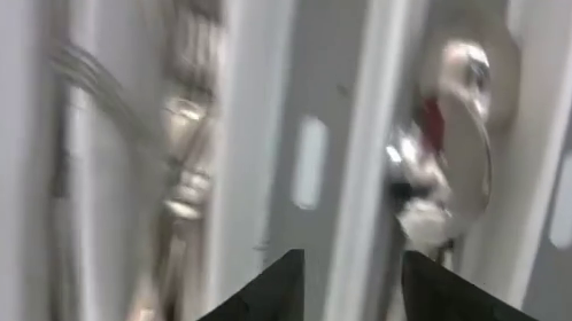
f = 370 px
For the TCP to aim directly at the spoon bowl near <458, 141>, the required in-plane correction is 3.8 centimetres right and 2.9 centimetres up.
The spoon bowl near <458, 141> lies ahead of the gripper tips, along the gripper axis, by 3.4 centimetres.
